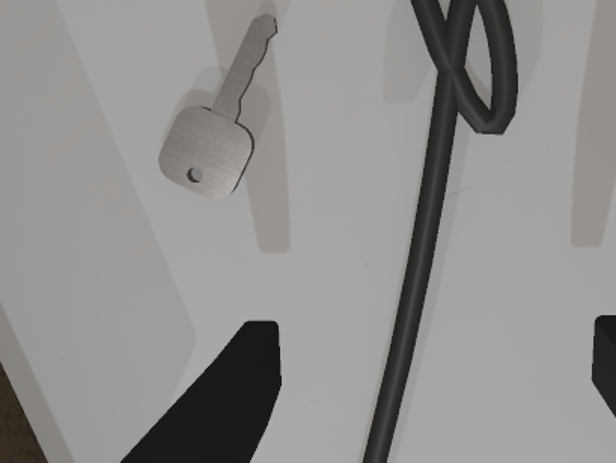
Query: Measure the key near (x=217, y=125) to the spot at (x=127, y=429), straight line. Use a full sentence.
Result: distance from the key near (x=217, y=125) to the spot at (x=127, y=429) is roughly 8.8 cm
Query: Quick one: depth of the spot at (x=588, y=321)? Use a full sentence.
Result: The camera is separated from the spot at (x=588, y=321) by 17.0 cm.
Query: From the camera, how far is the key near (x=217, y=125)? Use a full sentence.
Result: From where the picture was taken, the key near (x=217, y=125) is about 16.8 cm away.
Query: What's the depth to the spot at (x=41, y=177)? Use a full sentence.
Result: The distance between the lens and the spot at (x=41, y=177) is 18.0 cm.
Query: How much distance separates the camera from the spot at (x=410, y=116)? Use a full sentence.
Result: The camera sees the spot at (x=410, y=116) at a depth of 16.5 cm.
Query: distance camera the spot at (x=360, y=103)
Use a full sentence.
Result: The spot at (x=360, y=103) appears at a camera distance of 16.6 cm.
Query: Judging from the image, how far is the spot at (x=292, y=189) from the spot at (x=588, y=321)? Use a full sentence.
Result: A string stretched from the spot at (x=292, y=189) to the spot at (x=588, y=321) would measure 8.7 cm.
Query: Which is nearer in depth, the spot at (x=127, y=429) or the spot at (x=288, y=49)? Use a full sentence.
Result: Of the spot at (x=127, y=429) and the spot at (x=288, y=49), the lower depth value goes to the spot at (x=288, y=49).
